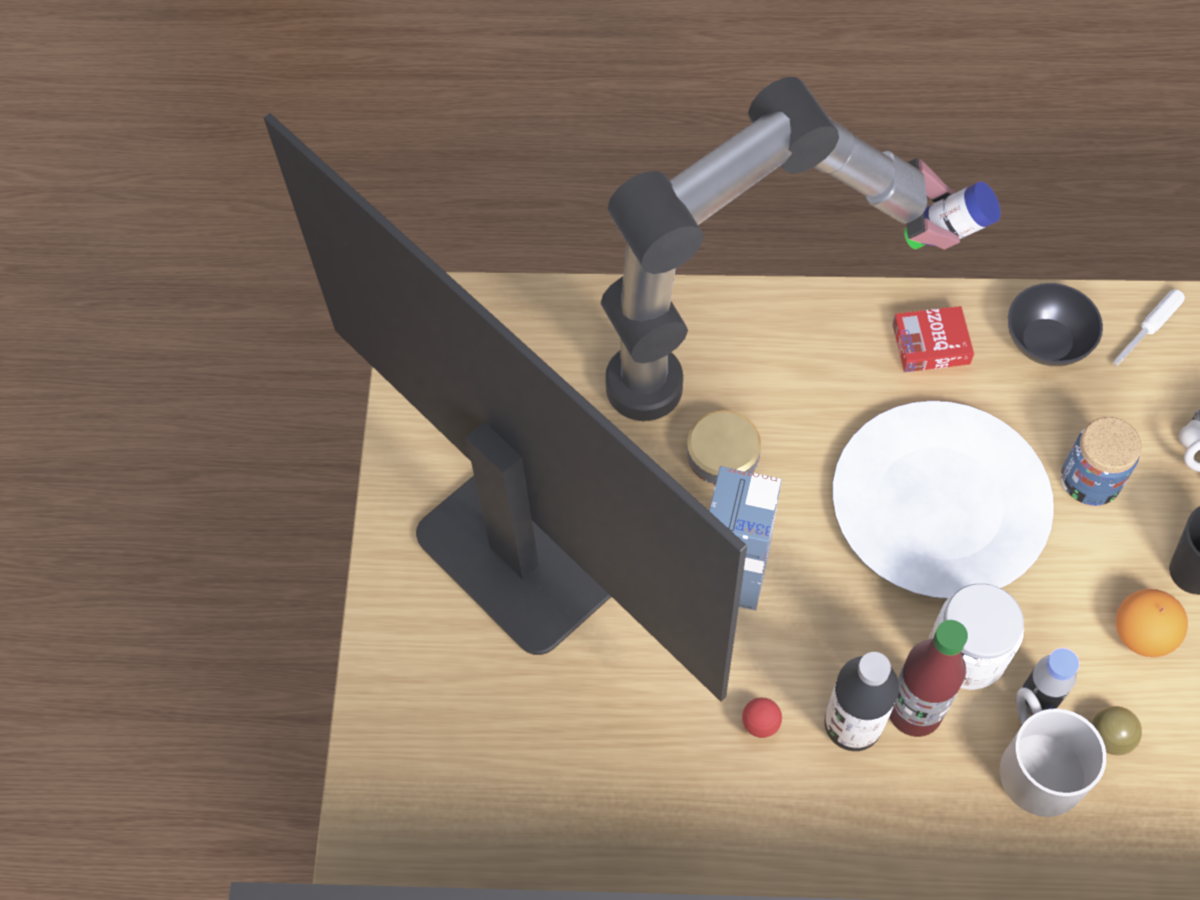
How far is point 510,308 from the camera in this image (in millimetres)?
1945

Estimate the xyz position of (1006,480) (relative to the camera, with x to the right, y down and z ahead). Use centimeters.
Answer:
(46.8, 3.5, 181.2)

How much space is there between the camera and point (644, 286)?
5.404ft

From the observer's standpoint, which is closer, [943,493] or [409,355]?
[409,355]

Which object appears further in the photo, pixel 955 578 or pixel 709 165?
pixel 955 578

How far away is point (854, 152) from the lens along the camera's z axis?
174.0 centimetres

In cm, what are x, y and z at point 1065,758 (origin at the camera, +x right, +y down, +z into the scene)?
(49.2, 32.6, 166.5)

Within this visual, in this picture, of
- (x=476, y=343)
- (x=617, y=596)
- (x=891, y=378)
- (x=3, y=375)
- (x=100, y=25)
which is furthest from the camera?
(x=100, y=25)

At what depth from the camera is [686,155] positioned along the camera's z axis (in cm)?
288.5

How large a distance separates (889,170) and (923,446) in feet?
1.053

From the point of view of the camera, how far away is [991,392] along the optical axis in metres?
1.873

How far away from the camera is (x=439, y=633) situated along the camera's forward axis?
175.3 centimetres

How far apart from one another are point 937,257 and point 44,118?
1.675 meters

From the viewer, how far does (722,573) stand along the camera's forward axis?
4.298 ft

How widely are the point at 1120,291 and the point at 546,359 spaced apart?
0.709 metres

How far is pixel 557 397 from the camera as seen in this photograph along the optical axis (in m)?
1.337

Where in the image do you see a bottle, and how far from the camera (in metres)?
[861,702], 1.558 metres

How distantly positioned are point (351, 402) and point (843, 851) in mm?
1332
